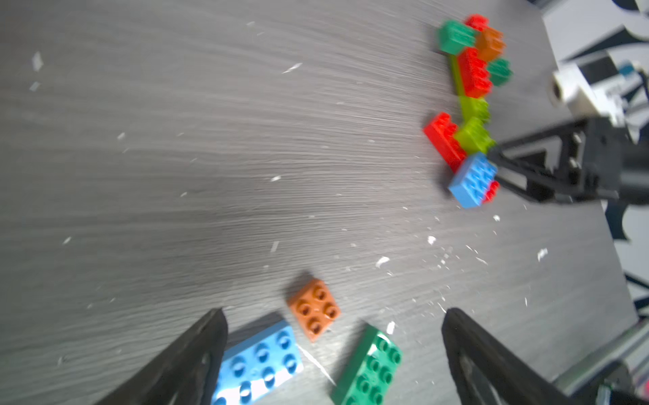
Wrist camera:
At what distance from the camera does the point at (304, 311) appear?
0.178m.
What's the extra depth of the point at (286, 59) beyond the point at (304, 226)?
0.032m.
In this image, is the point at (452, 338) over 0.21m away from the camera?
No.
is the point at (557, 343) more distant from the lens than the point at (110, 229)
Yes.
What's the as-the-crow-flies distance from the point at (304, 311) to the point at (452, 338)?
0.117m.
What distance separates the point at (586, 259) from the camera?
0.415m.
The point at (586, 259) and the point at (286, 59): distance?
0.599m.
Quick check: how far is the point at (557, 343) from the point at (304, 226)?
0.410m.
